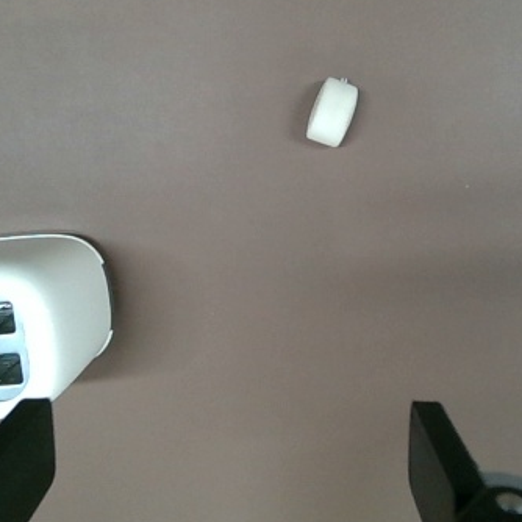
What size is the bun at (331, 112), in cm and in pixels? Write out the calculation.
True size: about 6.8 cm
Opposite edges: (321, 145), (343, 78)
Apparent size = sqrt((343 - 321)^2 + (145 - 78)^2) = 71 px
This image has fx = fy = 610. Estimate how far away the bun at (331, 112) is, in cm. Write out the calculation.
Distance = focal length * true size / apparent size = 610 * 6.8 / 71 = 58.4 cm
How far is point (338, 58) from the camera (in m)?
0.609
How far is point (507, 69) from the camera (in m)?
0.607
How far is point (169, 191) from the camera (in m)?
0.623
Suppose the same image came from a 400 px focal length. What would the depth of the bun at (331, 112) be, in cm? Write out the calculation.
Distance = focal length * true size / apparent size = 400 * 6.8 / 71 = 38.3 cm
